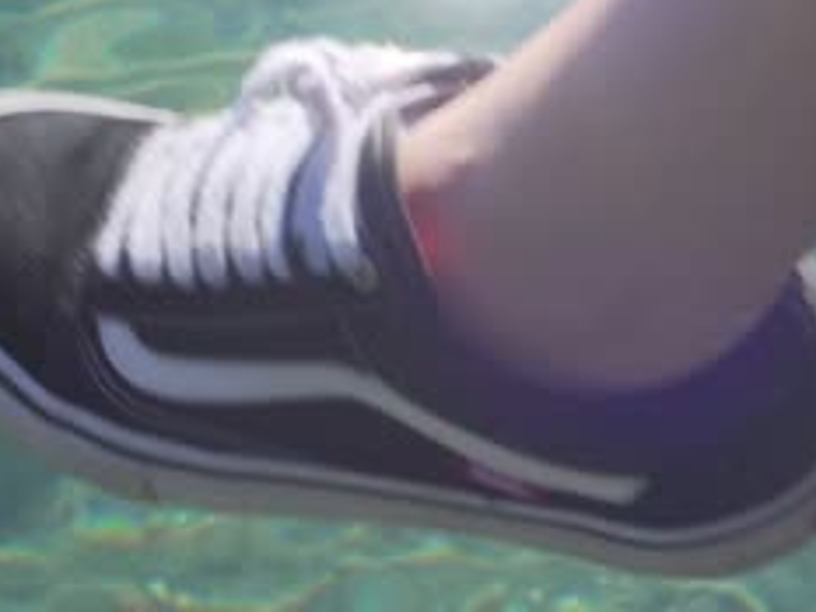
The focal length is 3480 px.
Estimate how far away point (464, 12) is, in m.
1.178
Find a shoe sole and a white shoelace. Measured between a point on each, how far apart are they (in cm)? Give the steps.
Shoe sole: pixel (267, 477), depth ≈ 93.2 cm
White shoelace: pixel (260, 176), depth ≈ 92.8 cm
Difference in the image plane ≈ 8.1 cm
Depth difference = 93.2 − 92.8 = 0.4 cm
Total distance = √(difference in the image plane² + depth difference²) = √(8.1² + 0.4²) = 8.1 cm
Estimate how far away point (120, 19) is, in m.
1.180
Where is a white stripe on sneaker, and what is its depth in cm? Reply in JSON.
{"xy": [337, 382], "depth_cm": 91.4}
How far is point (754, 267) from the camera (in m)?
0.874
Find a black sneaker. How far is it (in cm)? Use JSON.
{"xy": [316, 330], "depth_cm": 90.7}
